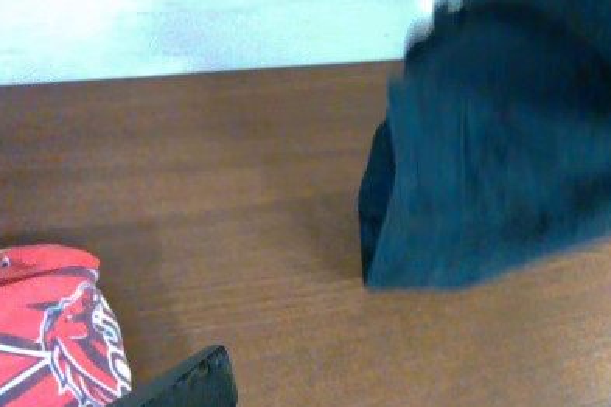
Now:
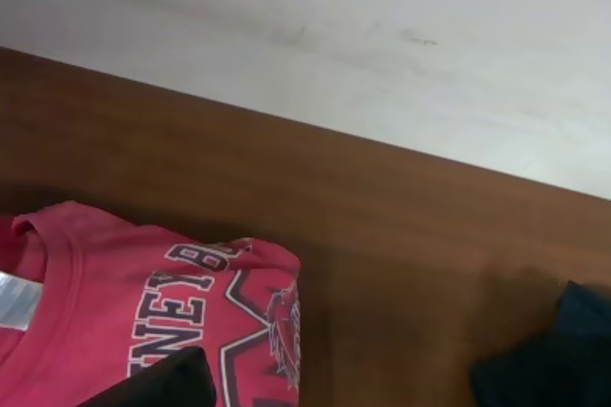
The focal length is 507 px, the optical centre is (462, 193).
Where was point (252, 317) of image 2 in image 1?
[11, 354]
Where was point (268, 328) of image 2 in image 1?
[46, 359]
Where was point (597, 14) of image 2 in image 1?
out of view
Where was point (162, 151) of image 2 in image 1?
out of view
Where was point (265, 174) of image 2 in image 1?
[32, 162]
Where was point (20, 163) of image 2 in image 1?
out of view
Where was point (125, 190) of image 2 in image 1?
out of view
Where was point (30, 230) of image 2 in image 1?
out of view
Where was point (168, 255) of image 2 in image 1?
out of view
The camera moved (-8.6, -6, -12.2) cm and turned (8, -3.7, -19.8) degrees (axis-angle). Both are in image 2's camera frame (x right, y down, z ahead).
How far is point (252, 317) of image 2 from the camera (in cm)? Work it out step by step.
Match in image 1: (11, 354)
Lens distortion: too large to triangulate
Depth by eye ≈ 40.8 cm
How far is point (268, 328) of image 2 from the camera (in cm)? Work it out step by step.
Match in image 1: (46, 359)
Lens distortion: too large to triangulate
Depth by eye ≈ 41.2 cm
